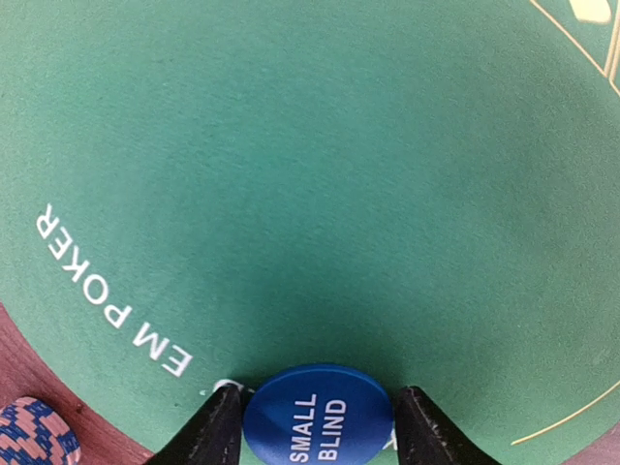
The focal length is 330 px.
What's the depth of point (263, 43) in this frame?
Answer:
Approx. 7.9 cm.
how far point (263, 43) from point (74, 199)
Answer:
Approx. 7.4 cm.
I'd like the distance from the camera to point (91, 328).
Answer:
Approx. 8.9 cm.
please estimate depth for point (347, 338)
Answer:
Approx. 9.1 cm.
